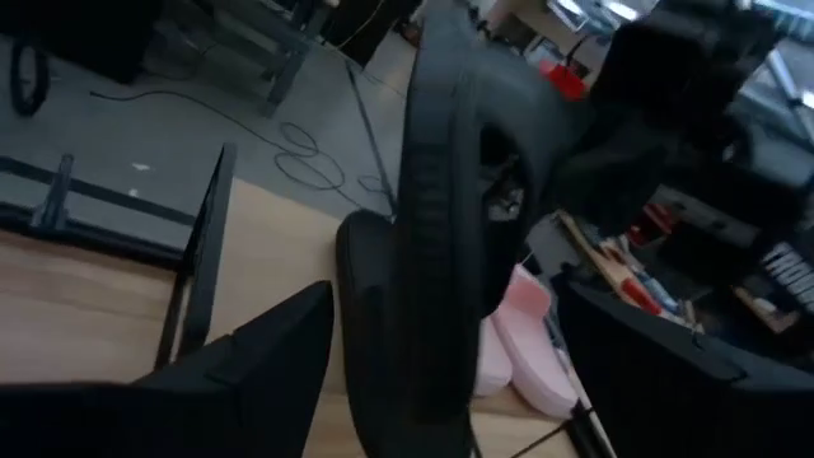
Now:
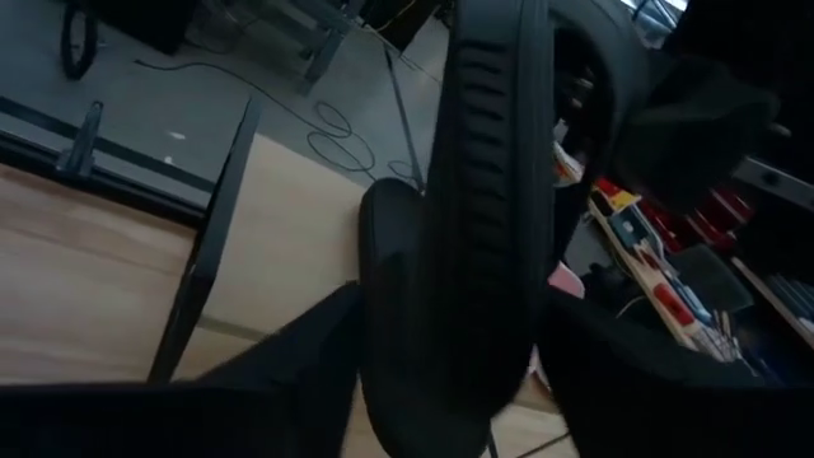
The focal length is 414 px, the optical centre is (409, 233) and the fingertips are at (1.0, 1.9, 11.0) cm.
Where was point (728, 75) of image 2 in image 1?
[640, 121]
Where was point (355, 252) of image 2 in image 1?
[335, 282]
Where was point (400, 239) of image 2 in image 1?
[375, 271]
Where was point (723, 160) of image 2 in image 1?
[641, 191]
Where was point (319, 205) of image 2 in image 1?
[298, 242]
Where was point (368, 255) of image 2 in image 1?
[347, 286]
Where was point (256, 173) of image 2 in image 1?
[236, 218]
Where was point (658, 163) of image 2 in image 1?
[587, 199]
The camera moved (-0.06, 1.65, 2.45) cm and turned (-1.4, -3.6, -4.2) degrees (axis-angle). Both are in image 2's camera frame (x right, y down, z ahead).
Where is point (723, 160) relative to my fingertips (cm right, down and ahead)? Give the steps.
Same point in image 1: (641, 191)
Lens distortion: small
Corrected for the turn = (641, 191) rotated by (1.4, 3.6, 4.2) degrees = (680, 198)
Disparity in x = 680 - 723 = -43 px
Pixels from centre = 680 - 409 = 271 px
Depth = (focal length * move right - pixels from centre * move ahead) / disparity = (414 * (-0.06) - 271 * 2.45) / (-43) = (-24.84 - 663.95) / (-43) = -688.79 / (-43) = 16.0 cm
Right of the camera ~ 12.3 cm
Down from the camera ~ -2.8 cm
From the fingertips = (right, down, depth) - fingertips = (12.3, -2.8, 16.0) - (1.0, 1.9, 11.0) = (11.3, -4.7, 5.0) cm
Between the fingers? no
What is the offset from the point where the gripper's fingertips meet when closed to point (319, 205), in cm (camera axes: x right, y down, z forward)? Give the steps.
Same point in image 1: (298, 242)
Lens distortion: small
Corrected for the turn = (298, 242) rotated by (1.4, 3.6, 4.2) degrees = (325, 225)
Disparity in y = 225 - 205 = 20 px
Pixels from centre = 225 - 233 = -8 px
Depth = (focal length * move down - pixels from centre * move ahead) / disparity = (414 * 1.65 - (-8) * 2.45) / 20 = (683.1 - (-19.6)) / 20 = 702.7 / 20 = 35.1 cm
Right of the camera = (x - centre x) * depth / focal length = (319 - 409) * 35.1 / 414 = -7.6 cm
Down from the camera = (y - centre y) * depth / focal length = (205 - 233) * 35.1 / 414 = -2.4 cm
From the fingertips = (right, down, depth) - fingertips = (-7.6, -2.4, 35.1) - (1.0, 1.9, 11.0) = (-8.6, -4.3, 24.1) cm
Between the fingers? no
